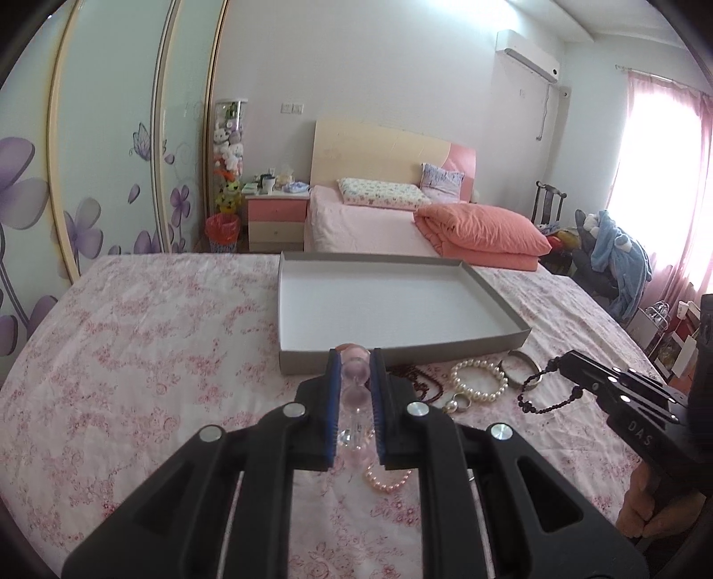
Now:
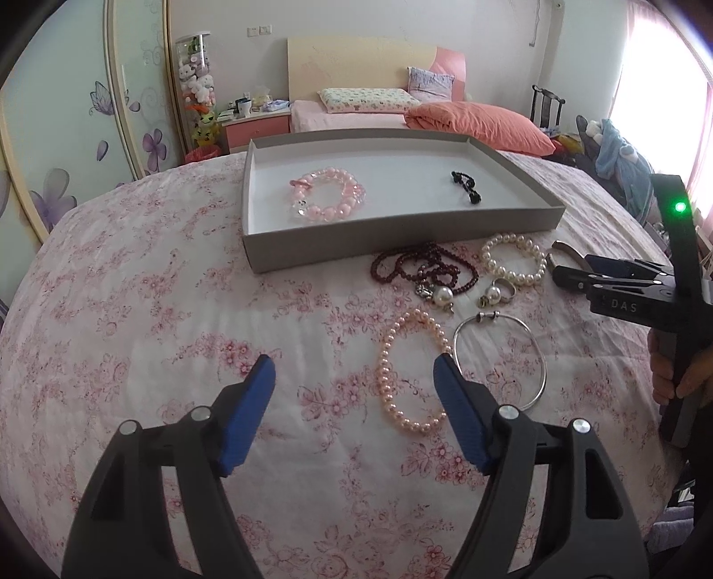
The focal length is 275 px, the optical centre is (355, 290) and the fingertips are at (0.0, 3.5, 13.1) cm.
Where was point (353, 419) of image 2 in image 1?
[342, 478]
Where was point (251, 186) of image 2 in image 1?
[280, 299]
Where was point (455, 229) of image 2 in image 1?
[431, 356]
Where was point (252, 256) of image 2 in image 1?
[283, 364]
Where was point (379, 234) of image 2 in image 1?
[374, 358]
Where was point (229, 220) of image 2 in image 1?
[261, 324]
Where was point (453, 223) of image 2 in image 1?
[429, 353]
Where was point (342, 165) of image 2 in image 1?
[353, 288]
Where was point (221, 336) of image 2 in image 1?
[256, 415]
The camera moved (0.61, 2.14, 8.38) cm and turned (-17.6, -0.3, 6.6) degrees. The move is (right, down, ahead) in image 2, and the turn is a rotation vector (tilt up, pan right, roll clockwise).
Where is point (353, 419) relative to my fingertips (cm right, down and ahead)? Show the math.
In image 1: (342, 478)
Lens distortion: too large to triangulate
Estimated depth ≈ 12.7 cm
Right of the camera ≈ -0.1 cm
Down from the camera ≈ 6.5 cm
From the fingertips = (right, down, depth) - fingertips = (-0.1, 6.5, 12.7) - (0.0, 3.5, 13.1) = (-0.1, 3.0, -0.4) cm
If I closed now, would that point be between the fingertips? no
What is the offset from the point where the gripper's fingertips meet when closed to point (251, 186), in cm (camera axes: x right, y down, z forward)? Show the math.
In image 1: (280, 299)
Lens distortion: too large to triangulate
Estimated depth ≈ 24.9 cm
Right of the camera ≈ -10.5 cm
Down from the camera ≈ -10.6 cm
From the fingertips = (right, down, depth) - fingertips = (-10.5, -10.6, 24.9) - (0.0, 3.5, 13.1) = (-10.5, -14.1, 11.8) cm
If I closed now, would that point be between the fingertips? no
